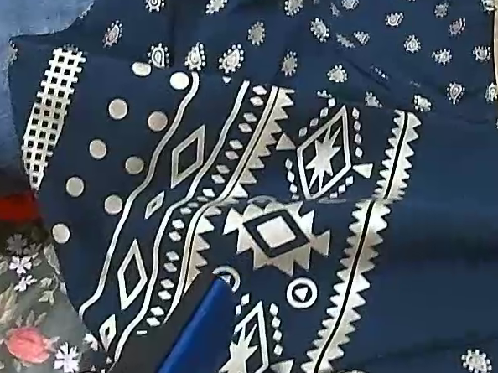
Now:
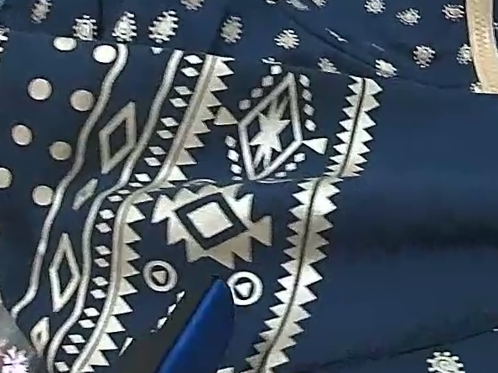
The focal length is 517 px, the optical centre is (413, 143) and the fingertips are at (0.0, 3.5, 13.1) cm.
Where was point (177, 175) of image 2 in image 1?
[239, 192]
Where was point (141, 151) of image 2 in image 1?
[208, 169]
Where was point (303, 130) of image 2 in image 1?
[352, 156]
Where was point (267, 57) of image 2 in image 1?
[321, 90]
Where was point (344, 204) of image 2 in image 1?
[394, 222]
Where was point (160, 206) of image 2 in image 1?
[230, 219]
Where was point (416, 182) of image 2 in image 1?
[453, 205]
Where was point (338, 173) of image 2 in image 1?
[384, 195]
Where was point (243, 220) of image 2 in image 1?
[306, 234]
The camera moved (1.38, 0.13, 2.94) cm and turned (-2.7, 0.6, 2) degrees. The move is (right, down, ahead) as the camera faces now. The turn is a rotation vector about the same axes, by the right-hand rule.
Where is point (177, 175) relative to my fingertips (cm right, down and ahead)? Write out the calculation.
Same point in image 1: (239, 192)
Lens distortion: too large to triangulate
Depth by eye: about 17.6 cm
Right of the camera: about -8.7 cm
Down from the camera: about 1.2 cm
Offset = (right, down, depth) - fingertips = (-8.7, 1.2, 17.6) - (0.0, 3.5, 13.1) = (-8.7, -2.3, 4.5) cm
If I closed now, would that point be between the fingertips? no
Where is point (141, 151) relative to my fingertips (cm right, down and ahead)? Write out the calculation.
Same point in image 1: (208, 169)
Lens distortion: too large to triangulate
Depth by eye: about 17.2 cm
Right of the camera: about -10.1 cm
Down from the camera: about 0.3 cm
Offset = (right, down, depth) - fingertips = (-10.1, 0.3, 17.2) - (0.0, 3.5, 13.1) = (-10.1, -3.2, 4.1) cm
If I closed now, would that point be between the fingertips? no
